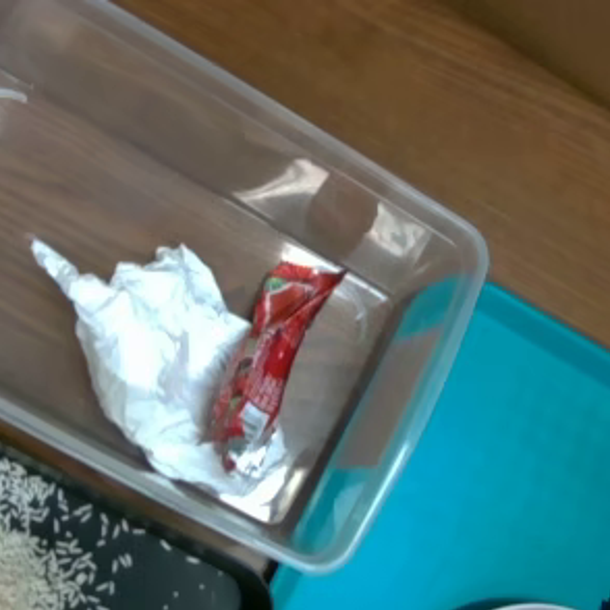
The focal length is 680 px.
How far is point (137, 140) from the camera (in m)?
0.392
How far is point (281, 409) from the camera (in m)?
0.393
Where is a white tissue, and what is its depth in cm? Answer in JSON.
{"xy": [160, 333], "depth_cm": 34.6}
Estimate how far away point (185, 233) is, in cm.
40.0
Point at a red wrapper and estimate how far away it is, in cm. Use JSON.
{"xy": [299, 287], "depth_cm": 39.2}
